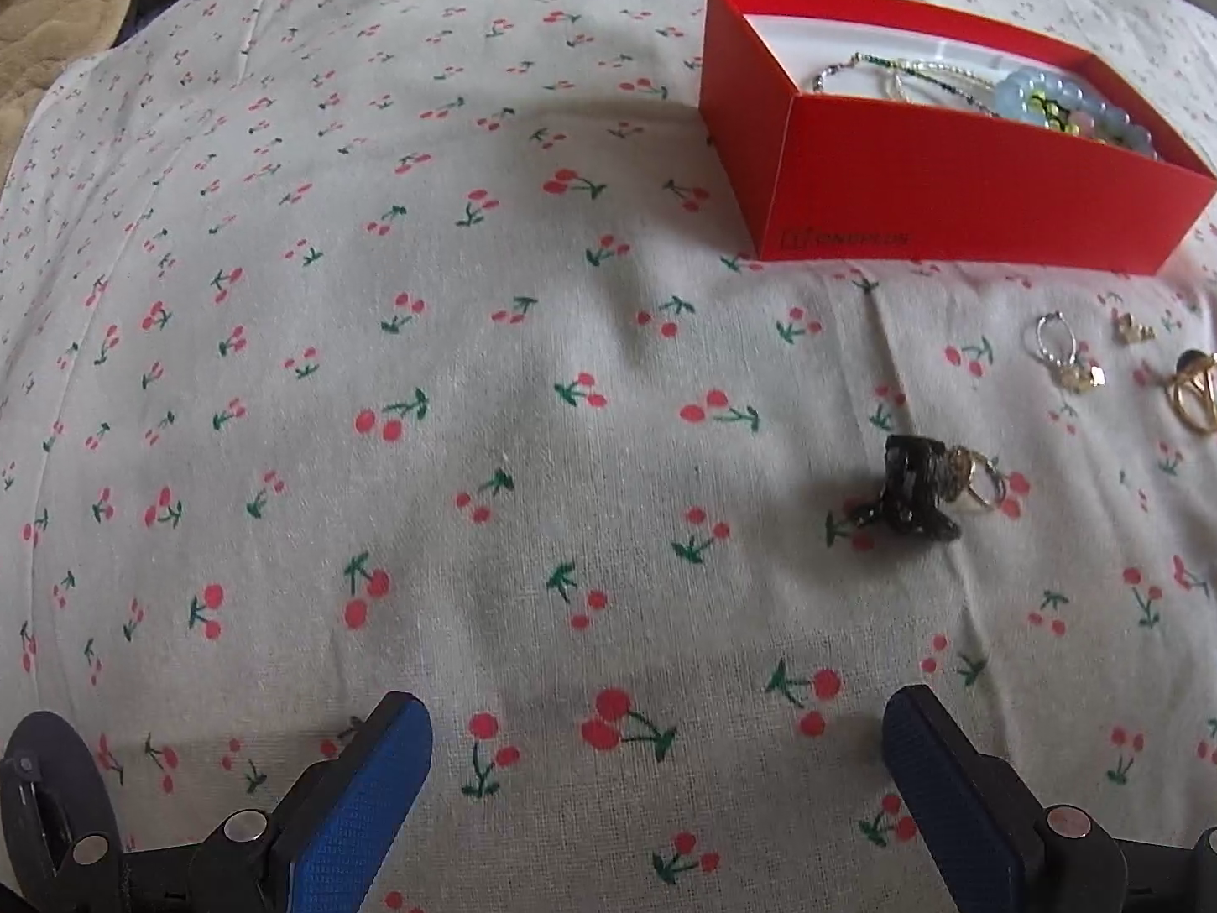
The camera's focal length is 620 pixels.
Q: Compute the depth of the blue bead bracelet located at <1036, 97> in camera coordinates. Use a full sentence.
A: From the lens, the blue bead bracelet located at <1036, 97> is about 151 millimeters away.
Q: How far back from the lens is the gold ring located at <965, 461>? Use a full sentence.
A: The z-distance from the camera to the gold ring located at <965, 461> is 142 millimeters.
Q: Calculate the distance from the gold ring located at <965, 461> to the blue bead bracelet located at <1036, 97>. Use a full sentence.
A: The straight-line distance between the gold ring located at <965, 461> and the blue bead bracelet located at <1036, 97> is 146 millimeters.
